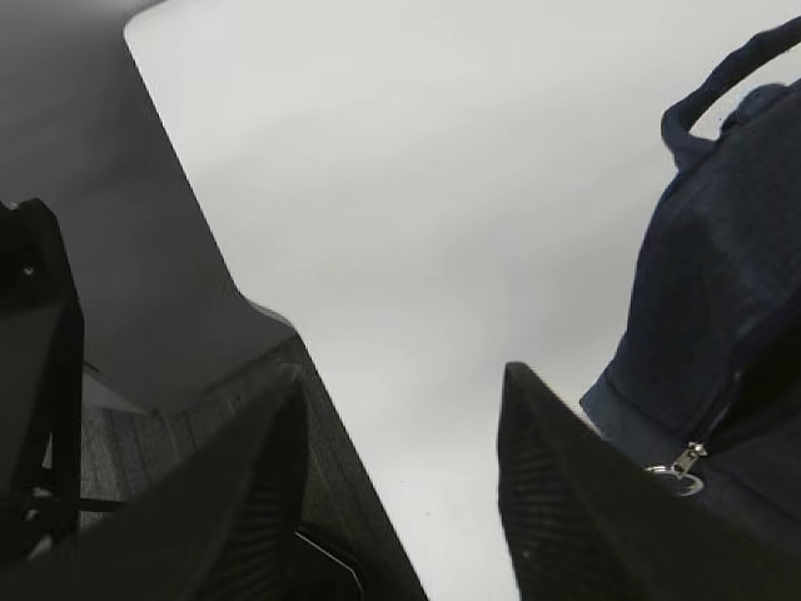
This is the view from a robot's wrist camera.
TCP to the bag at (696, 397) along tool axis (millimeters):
85
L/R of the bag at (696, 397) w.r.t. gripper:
right
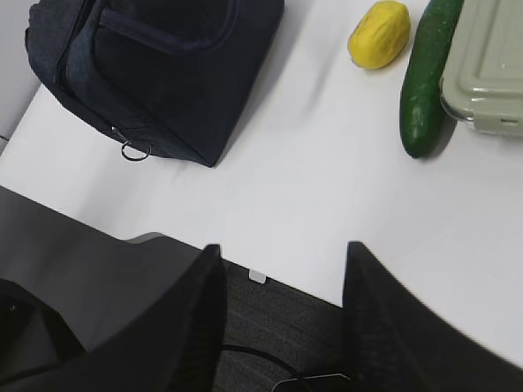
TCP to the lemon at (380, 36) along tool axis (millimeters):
314
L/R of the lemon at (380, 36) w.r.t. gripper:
right
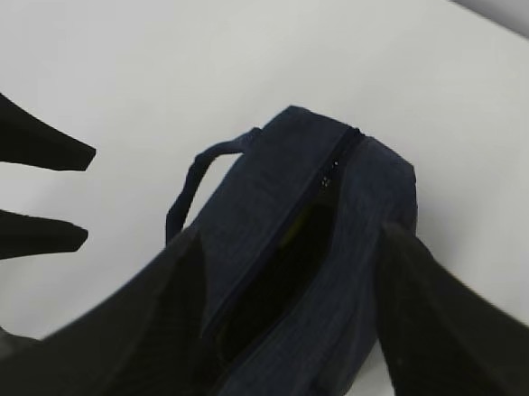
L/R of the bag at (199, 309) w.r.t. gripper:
left
